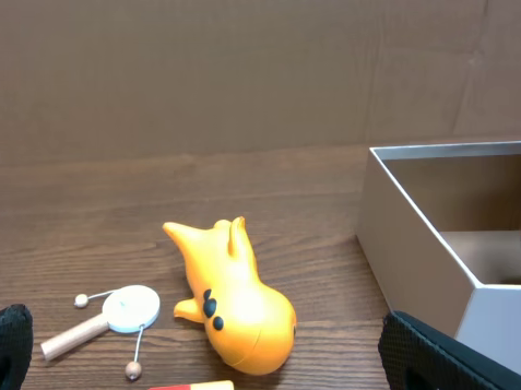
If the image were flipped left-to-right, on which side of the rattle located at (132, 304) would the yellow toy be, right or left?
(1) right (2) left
(2) left

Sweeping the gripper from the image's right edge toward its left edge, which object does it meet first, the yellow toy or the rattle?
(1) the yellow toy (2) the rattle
(1) the yellow toy

